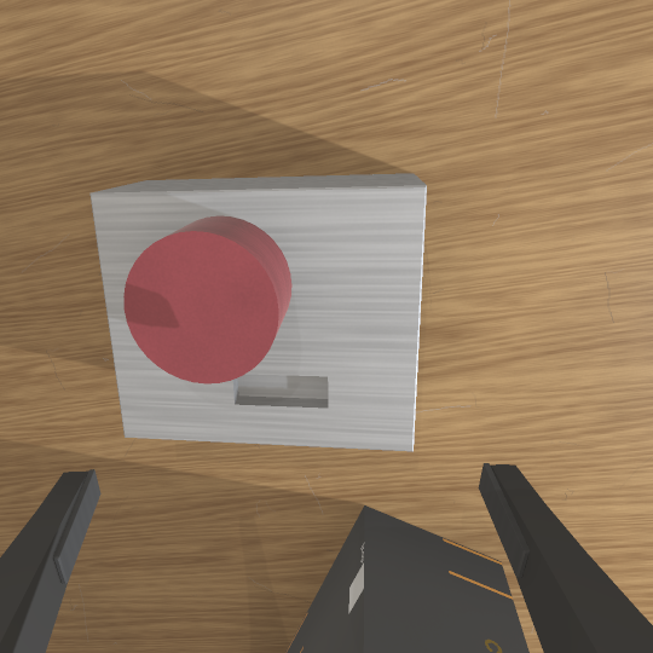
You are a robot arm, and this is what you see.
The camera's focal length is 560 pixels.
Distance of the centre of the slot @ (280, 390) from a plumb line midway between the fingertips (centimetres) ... 1.6 centimetres
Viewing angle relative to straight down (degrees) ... 20 degrees
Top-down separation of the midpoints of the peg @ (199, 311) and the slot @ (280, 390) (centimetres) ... 3.9 centimetres
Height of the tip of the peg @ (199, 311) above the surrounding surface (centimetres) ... 2.7 centimetres
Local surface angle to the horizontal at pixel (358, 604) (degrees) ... 90 degrees
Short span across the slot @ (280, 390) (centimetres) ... 1.1 centimetres
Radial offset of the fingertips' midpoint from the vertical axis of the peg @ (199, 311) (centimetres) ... 3.7 centimetres
